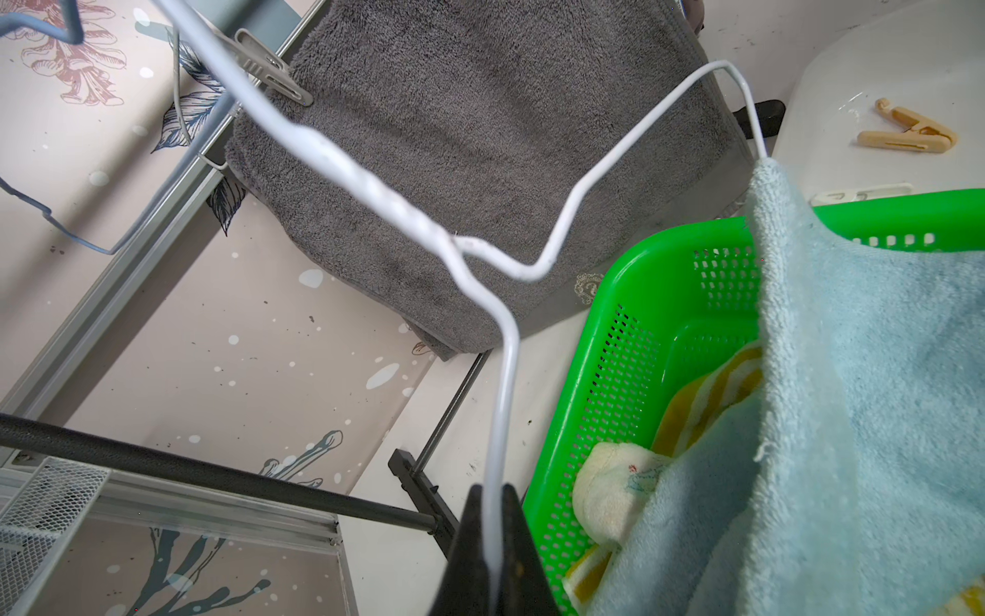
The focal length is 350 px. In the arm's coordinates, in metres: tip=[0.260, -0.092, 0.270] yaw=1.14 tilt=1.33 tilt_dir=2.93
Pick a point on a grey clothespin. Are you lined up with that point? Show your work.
Grey clothespin: at (272, 71)
Spot straight below the gripper: (684, 573)
Gap right in the picture ≈ -0.106 m
Gap up in the picture ≈ 0.275 m
Picture right, in the arm's axes = (cos(yaw), sin(yaw)) = (cos(1.14), sin(1.14)) = (0.418, 0.909)
Picture up, in the arm's axes = (-sin(yaw), cos(yaw)) = (-0.909, 0.418)
Move = gap right × picture right + gap up × picture up = -0.106 × (0.418, 0.909) + 0.275 × (-0.909, 0.418) = (-0.294, 0.019) m
Target = tip + move = (0.260, -0.092) + (-0.294, 0.019) = (-0.034, -0.073) m
Distance to move = √((-0.294)² + 0.019²) = 0.295 m
Lined up (within 0.02 m)? 0.295 ≥ 0.02, so no
